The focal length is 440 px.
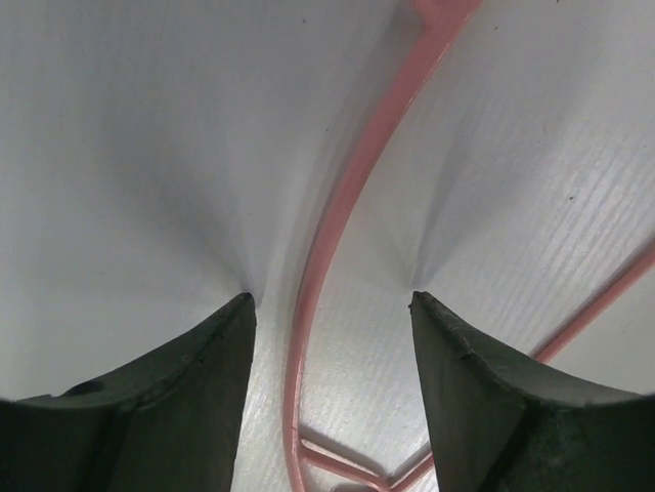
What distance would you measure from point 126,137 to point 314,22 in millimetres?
62

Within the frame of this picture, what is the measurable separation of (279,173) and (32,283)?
3.54 inches

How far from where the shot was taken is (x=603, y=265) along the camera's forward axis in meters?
0.16

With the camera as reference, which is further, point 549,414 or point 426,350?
point 426,350

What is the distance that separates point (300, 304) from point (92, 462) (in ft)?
0.34

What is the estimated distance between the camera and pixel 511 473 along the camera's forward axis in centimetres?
6.4

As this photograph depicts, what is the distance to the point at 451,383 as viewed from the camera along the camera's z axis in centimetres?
9.6

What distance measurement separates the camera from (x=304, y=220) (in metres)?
0.14

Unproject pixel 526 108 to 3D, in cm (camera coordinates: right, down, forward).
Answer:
(6.0, -4.1, 13.0)

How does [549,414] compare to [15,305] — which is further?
[15,305]

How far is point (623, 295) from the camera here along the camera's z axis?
0.16 metres

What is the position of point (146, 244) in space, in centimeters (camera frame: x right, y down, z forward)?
(-5.8, 0.0, 14.1)

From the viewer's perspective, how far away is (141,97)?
121mm

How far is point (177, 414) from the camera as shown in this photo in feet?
0.25

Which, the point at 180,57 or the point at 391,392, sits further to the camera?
the point at 391,392

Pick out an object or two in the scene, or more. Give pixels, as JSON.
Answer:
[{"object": "pink hanger", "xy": [352, 174]}]

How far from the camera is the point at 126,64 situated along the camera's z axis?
11.7 cm
